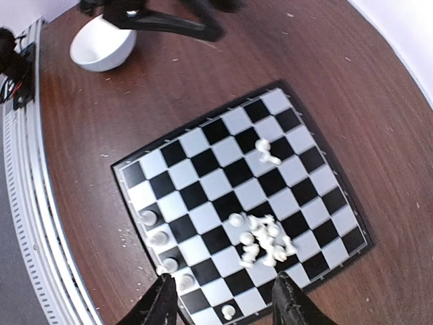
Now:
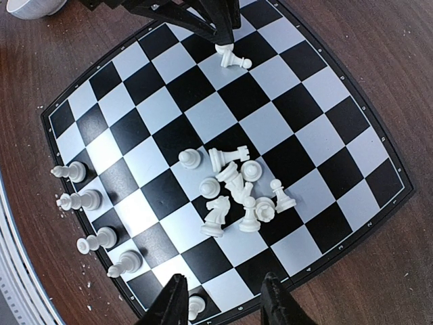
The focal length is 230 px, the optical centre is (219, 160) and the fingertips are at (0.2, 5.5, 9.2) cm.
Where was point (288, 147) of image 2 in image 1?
[295, 217]
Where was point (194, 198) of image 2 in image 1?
[237, 244]
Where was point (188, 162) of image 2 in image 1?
[235, 222]
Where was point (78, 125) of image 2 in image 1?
[149, 183]
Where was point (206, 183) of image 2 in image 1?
[245, 236]
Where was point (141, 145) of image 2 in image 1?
[202, 206]
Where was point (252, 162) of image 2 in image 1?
[274, 225]
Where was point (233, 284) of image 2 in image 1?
[254, 297]
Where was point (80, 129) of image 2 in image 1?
[151, 186]
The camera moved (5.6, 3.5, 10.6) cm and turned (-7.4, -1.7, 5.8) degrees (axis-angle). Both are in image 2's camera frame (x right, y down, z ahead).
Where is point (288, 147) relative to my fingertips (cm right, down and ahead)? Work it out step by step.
In image 1: (295, 217)
Lens distortion: too large to triangulate
Depth ~ 17.1 cm
Right of the camera ~ 5.3 cm
Down from the camera ~ -1.0 cm
From the fingertips = (right, down, depth) - fingertips = (5.3, -1.0, 17.1) - (0.2, 5.5, 9.2) = (5.1, -6.5, 7.9) cm
If I closed now, would that point be between the fingertips? no
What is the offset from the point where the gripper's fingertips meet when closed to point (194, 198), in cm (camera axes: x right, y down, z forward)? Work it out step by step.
In image 1: (237, 244)
Lens distortion: small
Without the rotation = (237, 244) rotated by (7.4, 1.7, -5.8) degrees = (250, 209)
Parallax in x = 250 - 194 = 56 px
Pixels from centre = 250 - 219 = 31 px
Depth = (focal length * move right - pixels from centre * move ahead) / parallax = (230 * 5.6 - 31 * 10.6) / 56 = (1288 - 328.6) / 56 = 959.4 / 56 = 17.1 cm
Right of the camera = (x - centre x) * depth / focal length = (194 - 219) * 17.1 / 230 = -1.9 cm
Down from the camera = (y - centre y) * depth / focal length = (198 - 160) * 17.1 / 230 = 2.8 cm
From the fingertips = (right, down, depth) - fingertips = (-1.9, 2.8, 17.1) - (0.2, 5.5, 9.2) = (-2.1, -2.7, 7.9) cm
If I closed now, would that point be between the fingertips? no
